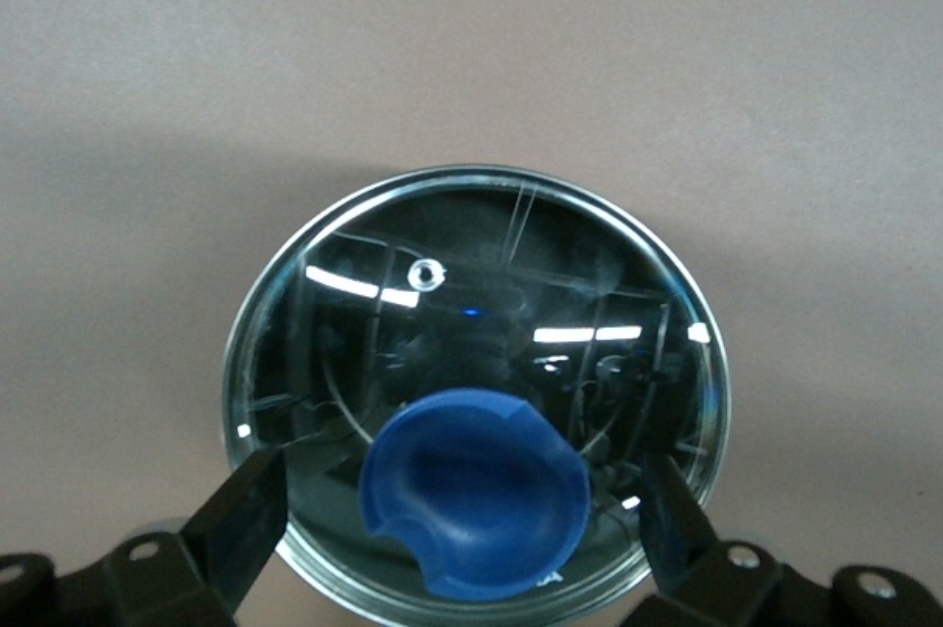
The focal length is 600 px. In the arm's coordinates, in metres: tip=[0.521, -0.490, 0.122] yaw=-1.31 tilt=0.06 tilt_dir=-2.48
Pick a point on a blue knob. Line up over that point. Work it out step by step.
Blue knob: at (474, 492)
Where the gripper would land: (464, 488)
Offset right in the picture ≈ 0.003 m
Offset up in the picture ≈ 0.002 m
Picture right, in the arm's axes = (cos(yaw), sin(yaw)) = (cos(-1.31), sin(-1.31)) = (0.258, -0.966)
Picture up, in the arm's axes = (-sin(yaw), cos(yaw)) = (0.966, 0.258)
Move = offset right × picture right + offset up × picture up = 0.003 × (0.258, -0.966) + 0.002 × (0.966, 0.258) = (0.003, -0.002) m
Goal = tip + move = (0.521, -0.490) + (0.003, -0.002) = (0.524, -0.492) m
Distance to move = √(0.003² + (-0.002)²) = 0.004 m
Already lined up (within 0.02 m)? 0.004 < 0.02, so yes
